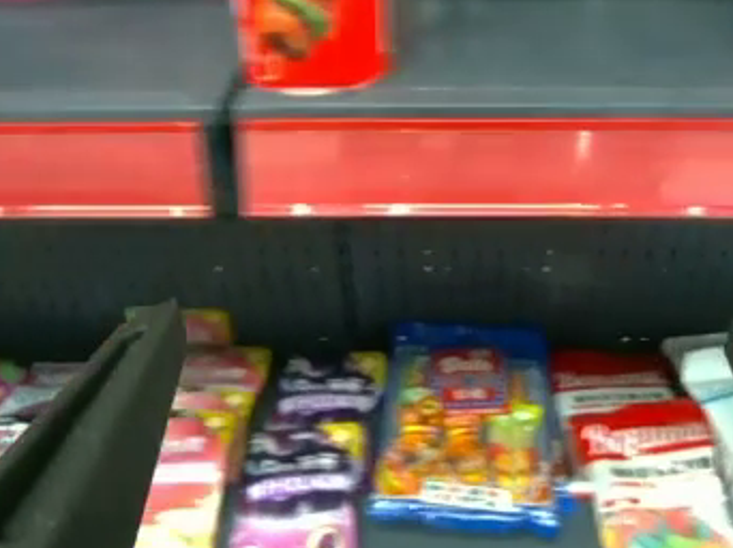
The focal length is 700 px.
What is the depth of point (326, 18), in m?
0.283
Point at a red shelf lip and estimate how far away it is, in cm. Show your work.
Position in the image: (346, 168)
Opposite edges: (666, 120), (666, 216)
Apparent size = 216 - 120 = 96 px
Physical size ~ 3.9 cm
Distance from the camera = focal length * physical size / apparent size = 700 * 3.9 / 96 = 28.4 cm
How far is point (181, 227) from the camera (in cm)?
69.5
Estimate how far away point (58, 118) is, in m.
0.298
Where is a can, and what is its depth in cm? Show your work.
Position in the image: (311, 7)
Opposite edges: (238, 27), (386, 27)
Apparent size = 386 - 238 = 148 px
Physical size ~ 6.3 cm
Distance from the camera = focal length * physical size / apparent size = 700 * 6.3 / 148 = 29.8 cm
